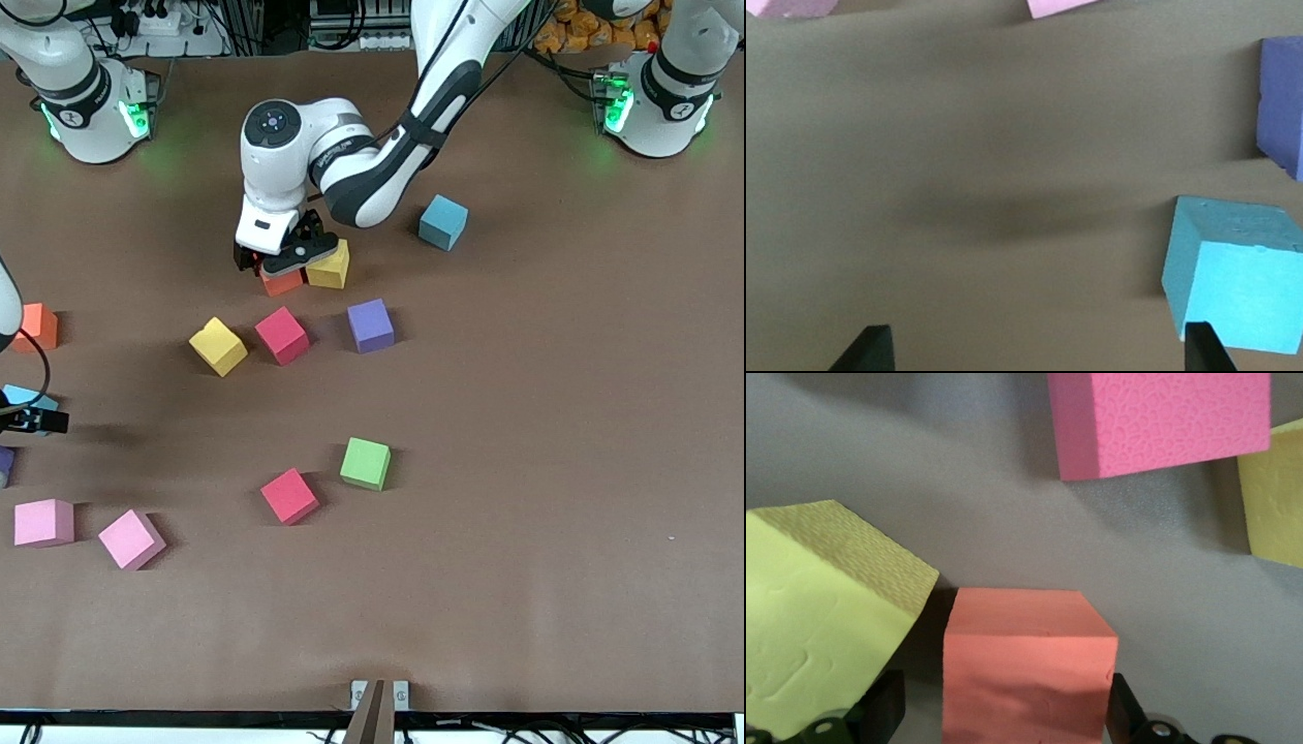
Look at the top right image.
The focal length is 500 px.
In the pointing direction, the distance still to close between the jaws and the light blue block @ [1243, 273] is 74 mm.
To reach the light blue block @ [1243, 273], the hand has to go right.
